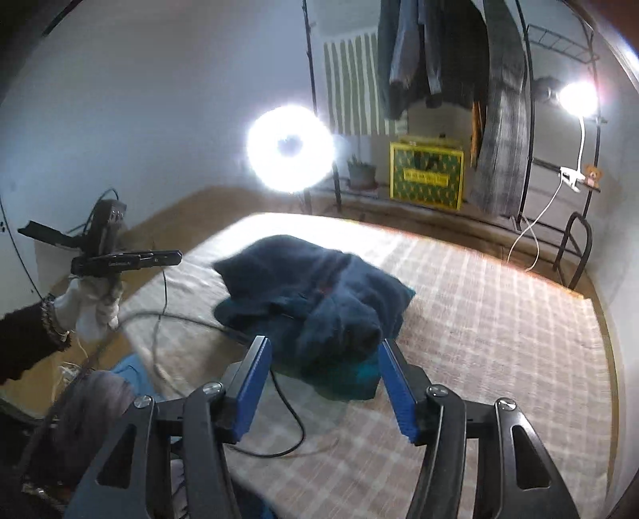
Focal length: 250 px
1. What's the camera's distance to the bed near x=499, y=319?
38.9 cm
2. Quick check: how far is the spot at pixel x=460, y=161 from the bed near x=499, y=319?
69.8 cm
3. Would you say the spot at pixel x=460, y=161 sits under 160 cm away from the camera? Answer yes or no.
yes
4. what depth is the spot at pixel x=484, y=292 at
45.4 cm
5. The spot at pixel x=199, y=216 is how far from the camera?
189.6 cm
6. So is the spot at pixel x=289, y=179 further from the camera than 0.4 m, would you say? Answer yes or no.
yes
